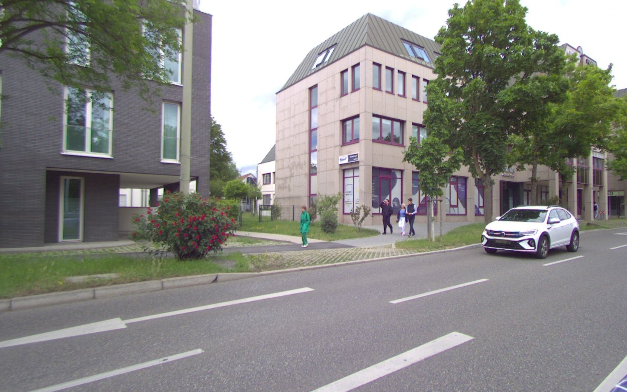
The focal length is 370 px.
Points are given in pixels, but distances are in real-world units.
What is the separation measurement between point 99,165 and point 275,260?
10.0 metres

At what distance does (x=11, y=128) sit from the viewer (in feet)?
45.9

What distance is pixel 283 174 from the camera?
106 feet

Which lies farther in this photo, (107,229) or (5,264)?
(107,229)

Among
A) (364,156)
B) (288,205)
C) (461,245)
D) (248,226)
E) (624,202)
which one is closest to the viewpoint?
(461,245)

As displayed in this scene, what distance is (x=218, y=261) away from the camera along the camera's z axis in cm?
838

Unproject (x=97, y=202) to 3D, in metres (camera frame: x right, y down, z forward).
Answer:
(-9.35, 0.29, 16.61)

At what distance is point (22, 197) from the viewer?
14.1 m

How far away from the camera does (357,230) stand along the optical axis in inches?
774

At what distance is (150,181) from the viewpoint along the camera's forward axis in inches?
863

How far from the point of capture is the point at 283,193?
105 ft

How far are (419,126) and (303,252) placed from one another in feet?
58.8

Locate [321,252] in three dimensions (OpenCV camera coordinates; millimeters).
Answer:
(264, 1729, 12004)

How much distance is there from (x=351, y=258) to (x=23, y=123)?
13081 mm

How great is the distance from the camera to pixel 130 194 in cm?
3934

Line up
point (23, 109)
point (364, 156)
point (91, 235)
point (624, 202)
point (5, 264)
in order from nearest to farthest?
point (5, 264), point (23, 109), point (91, 235), point (364, 156), point (624, 202)

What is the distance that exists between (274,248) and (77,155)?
8.74 meters

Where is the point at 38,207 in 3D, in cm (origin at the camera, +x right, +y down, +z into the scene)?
(-1023, 43, 1431)

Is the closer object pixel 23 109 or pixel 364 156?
pixel 23 109

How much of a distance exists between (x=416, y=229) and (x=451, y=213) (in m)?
9.54

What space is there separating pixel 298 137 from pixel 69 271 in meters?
24.0

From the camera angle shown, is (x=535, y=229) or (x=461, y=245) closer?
(x=535, y=229)

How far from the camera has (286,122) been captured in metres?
32.0
